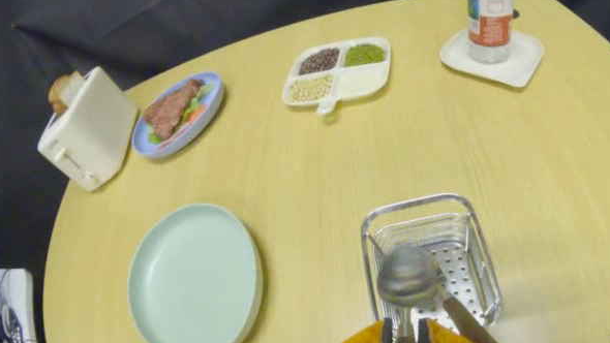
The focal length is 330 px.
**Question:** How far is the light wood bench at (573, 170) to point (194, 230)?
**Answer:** 44.1 centimetres.

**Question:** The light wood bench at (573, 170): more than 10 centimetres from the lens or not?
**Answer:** Yes.

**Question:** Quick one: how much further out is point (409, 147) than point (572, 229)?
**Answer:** 13.9 centimetres.

